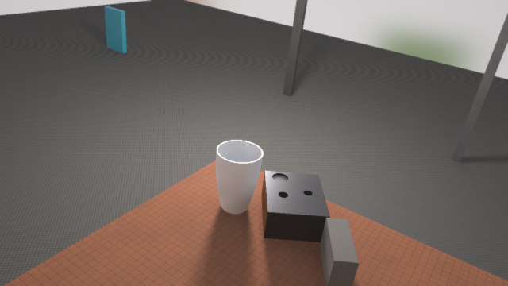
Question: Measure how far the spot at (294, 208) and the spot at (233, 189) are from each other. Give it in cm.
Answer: Approximately 13.1 cm.

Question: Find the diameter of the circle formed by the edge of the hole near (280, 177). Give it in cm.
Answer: Approximately 3.6 cm.

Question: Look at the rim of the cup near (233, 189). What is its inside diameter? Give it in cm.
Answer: Approximately 9.2 cm.

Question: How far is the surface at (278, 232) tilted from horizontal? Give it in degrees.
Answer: Approximately 90 deg.

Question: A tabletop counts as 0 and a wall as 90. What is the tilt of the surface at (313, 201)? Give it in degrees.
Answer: Approximately 0 deg.

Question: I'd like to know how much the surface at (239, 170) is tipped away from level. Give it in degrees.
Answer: Approximately 88 deg.

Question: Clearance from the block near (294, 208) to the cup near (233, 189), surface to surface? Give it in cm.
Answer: Approximately 1.9 cm.

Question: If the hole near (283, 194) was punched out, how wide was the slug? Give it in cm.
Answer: Approximately 2.2 cm.

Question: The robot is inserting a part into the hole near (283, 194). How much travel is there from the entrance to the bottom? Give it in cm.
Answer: Approximately 1.0 cm.

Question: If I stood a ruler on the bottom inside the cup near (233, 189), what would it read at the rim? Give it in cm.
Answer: Approximately 13.4 cm.

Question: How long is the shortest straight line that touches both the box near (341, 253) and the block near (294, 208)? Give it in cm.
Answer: Approximately 1.1 cm.

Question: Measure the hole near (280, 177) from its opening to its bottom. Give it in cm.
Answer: Approximately 0.5 cm.

